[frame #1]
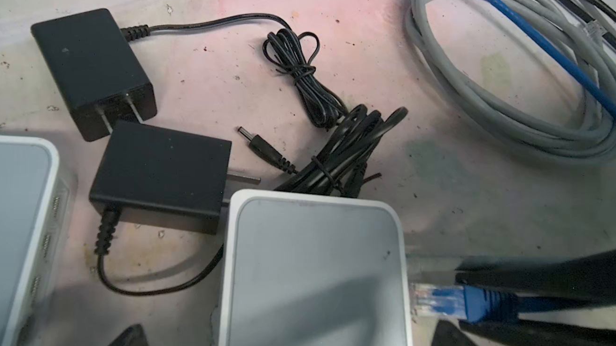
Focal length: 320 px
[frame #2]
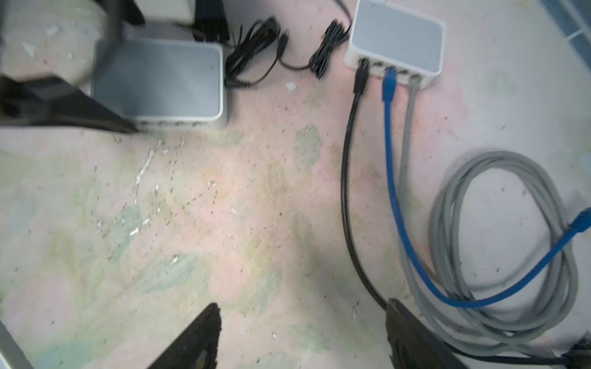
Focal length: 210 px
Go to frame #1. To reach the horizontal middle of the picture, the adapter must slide right.
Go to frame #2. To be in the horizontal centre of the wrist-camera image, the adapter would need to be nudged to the left.
